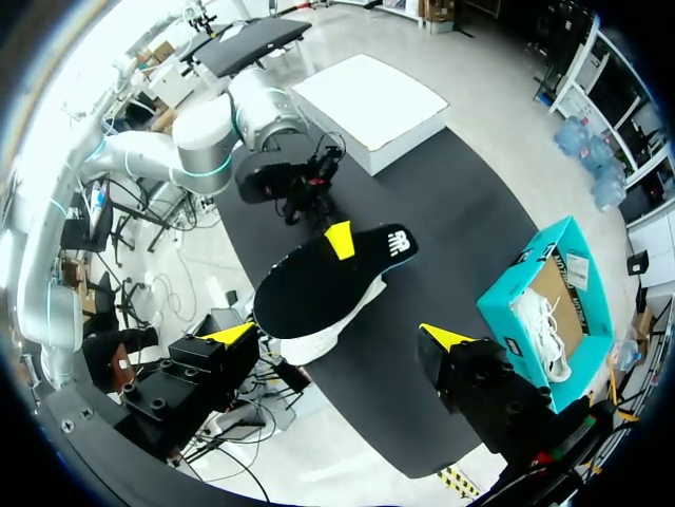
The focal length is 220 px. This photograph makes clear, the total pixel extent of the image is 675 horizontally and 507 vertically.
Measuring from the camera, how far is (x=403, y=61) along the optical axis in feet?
5.247

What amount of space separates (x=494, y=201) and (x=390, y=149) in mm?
305

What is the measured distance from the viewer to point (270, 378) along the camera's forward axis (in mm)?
1054

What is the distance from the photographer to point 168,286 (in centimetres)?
149.7

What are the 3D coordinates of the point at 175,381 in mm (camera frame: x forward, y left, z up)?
(46, 51, -41)

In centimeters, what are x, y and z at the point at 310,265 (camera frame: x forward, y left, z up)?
(22.9, 3.0, -1.7)

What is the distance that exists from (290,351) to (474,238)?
0.493 m

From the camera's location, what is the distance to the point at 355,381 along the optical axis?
0.451 meters

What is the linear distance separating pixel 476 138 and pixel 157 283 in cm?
295.2

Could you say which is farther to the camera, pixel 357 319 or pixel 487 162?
pixel 487 162

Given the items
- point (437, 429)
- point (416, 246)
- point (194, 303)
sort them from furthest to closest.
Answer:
point (194, 303), point (437, 429), point (416, 246)

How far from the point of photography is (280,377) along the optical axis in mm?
1068

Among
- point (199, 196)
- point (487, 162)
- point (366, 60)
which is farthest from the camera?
point (199, 196)

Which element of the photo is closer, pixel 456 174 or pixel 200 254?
pixel 456 174

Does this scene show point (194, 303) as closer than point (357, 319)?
No

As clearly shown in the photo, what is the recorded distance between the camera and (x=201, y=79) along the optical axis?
223.4 centimetres

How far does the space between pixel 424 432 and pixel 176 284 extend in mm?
1913

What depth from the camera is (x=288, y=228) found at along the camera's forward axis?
55.5 centimetres

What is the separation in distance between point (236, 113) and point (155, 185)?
1719mm

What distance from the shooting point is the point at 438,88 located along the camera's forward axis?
4.804ft

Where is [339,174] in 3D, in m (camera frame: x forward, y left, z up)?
(0.562, 0.001, 0.194)

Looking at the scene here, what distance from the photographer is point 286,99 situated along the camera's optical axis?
28.5 centimetres

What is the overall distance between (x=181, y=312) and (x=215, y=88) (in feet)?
8.945
